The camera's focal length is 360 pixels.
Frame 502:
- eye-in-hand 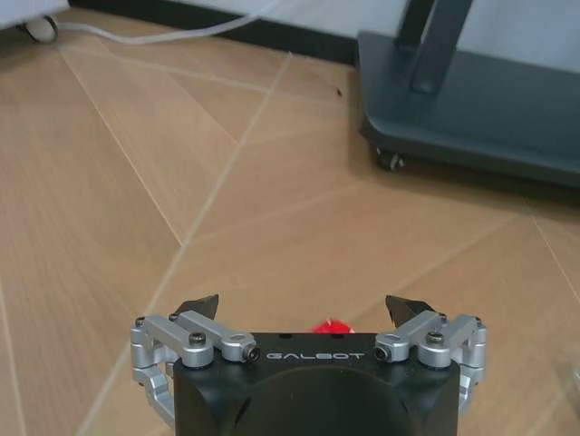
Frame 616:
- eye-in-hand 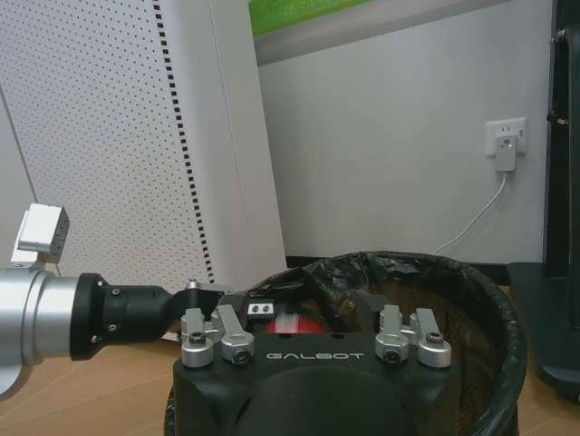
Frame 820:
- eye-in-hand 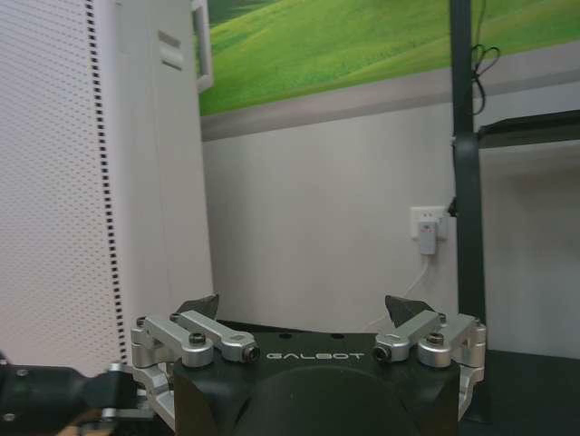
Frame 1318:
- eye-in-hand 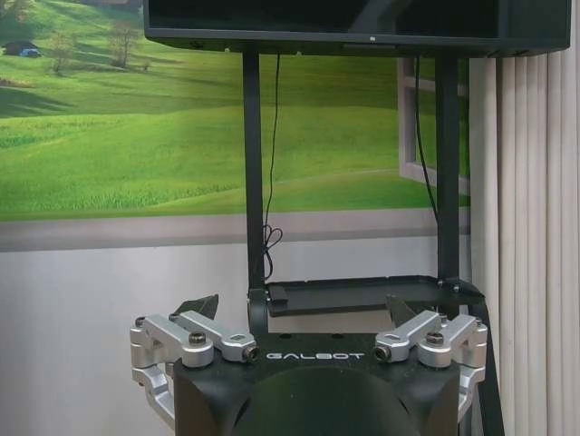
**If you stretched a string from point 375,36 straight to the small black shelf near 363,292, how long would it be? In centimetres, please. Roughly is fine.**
59 centimeters

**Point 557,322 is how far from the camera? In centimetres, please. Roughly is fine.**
95 centimeters

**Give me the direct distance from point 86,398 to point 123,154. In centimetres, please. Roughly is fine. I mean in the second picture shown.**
52 centimeters

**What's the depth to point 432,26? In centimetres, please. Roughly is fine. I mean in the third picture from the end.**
87 centimeters

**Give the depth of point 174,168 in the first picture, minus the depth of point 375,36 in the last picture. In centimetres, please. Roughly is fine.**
-34 centimeters

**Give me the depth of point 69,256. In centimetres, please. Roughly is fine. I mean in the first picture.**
31 centimeters

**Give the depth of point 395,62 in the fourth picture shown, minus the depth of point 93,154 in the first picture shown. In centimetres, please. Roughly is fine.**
59 centimeters

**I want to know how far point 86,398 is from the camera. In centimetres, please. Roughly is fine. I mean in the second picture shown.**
75 centimeters

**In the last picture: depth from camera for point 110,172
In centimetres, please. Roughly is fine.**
98 centimeters

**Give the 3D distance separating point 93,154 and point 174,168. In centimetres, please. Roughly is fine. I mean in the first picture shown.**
10 centimeters

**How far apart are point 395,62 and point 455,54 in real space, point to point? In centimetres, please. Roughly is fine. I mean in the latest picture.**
20 centimeters

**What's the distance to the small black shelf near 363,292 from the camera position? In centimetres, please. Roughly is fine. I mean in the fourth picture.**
85 centimeters

